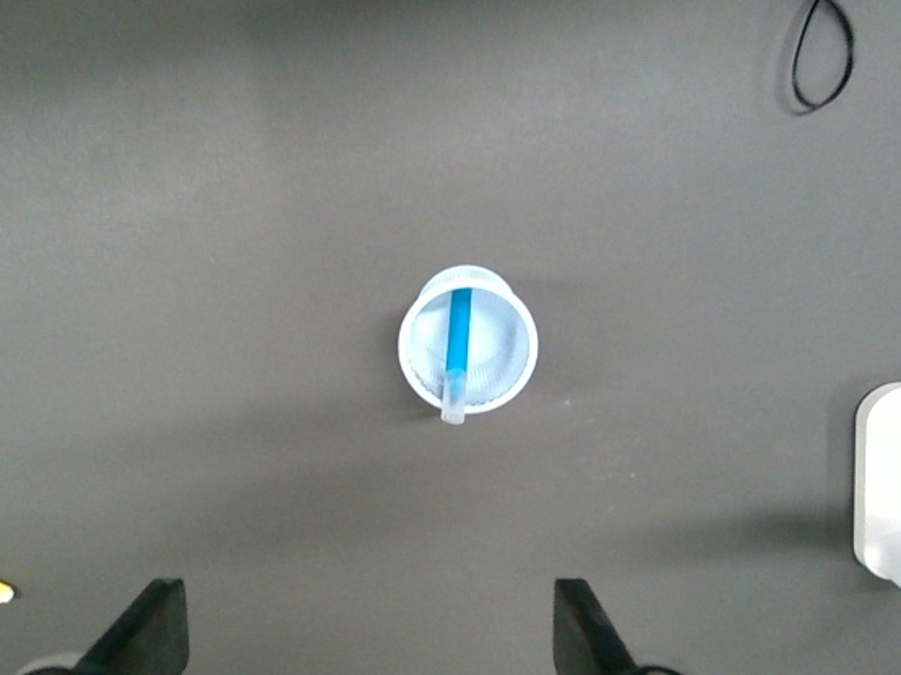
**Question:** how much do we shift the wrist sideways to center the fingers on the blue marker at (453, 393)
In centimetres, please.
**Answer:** Right by 5.0 cm

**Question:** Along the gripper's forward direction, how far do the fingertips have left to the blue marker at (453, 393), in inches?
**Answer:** About 10.2 in

